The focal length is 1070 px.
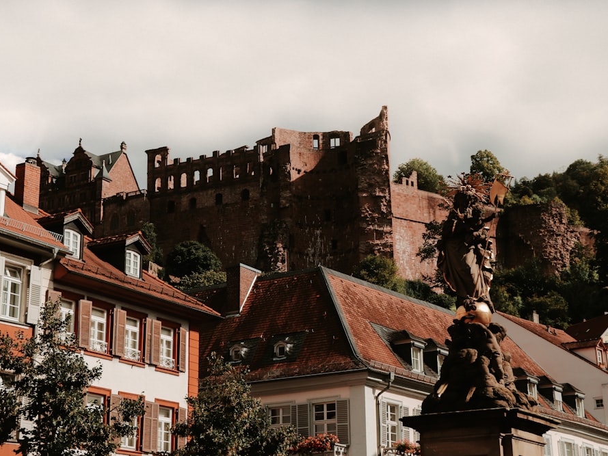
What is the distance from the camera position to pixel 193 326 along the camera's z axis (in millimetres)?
27169

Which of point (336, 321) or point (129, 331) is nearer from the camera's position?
point (129, 331)

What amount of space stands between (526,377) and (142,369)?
15.1 m

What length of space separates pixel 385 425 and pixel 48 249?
10601 mm

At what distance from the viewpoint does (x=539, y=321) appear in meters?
70.5

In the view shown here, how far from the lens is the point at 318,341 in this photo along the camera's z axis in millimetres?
29500

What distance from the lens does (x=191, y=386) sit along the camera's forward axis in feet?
86.7

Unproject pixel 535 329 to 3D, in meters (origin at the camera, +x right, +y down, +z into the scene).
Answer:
(9.80, 4.28, 45.04)

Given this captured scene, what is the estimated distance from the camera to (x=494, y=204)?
13.1 metres

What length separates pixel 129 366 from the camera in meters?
24.5

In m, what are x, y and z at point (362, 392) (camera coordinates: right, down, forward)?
(1.52, 4.27, 27.58)

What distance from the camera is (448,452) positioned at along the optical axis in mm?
11392

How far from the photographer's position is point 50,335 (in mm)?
16996

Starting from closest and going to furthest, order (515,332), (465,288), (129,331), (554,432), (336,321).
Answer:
(465,288) < (129,331) < (336,321) < (554,432) < (515,332)

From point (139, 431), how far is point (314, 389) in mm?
5766

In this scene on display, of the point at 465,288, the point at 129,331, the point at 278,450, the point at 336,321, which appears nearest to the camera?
the point at 465,288

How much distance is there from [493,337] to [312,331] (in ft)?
60.5

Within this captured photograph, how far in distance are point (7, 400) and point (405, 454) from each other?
1362 cm

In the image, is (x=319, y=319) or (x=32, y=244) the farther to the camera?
(x=319, y=319)

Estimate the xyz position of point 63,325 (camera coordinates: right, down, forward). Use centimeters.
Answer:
(-384, 155, 1703)

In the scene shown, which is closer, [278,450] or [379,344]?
[278,450]

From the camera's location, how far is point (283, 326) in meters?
31.1

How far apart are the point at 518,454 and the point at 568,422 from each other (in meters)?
25.7
